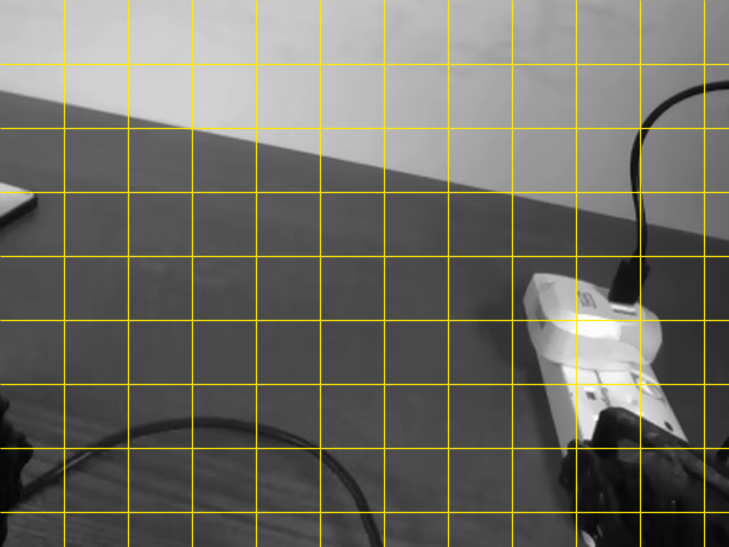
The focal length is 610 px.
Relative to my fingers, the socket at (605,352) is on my right.
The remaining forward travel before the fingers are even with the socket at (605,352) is 21.1 cm.
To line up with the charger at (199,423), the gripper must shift left.
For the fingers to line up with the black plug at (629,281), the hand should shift 19.0 cm to the right.
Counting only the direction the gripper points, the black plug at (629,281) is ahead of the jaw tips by 23.5 cm.
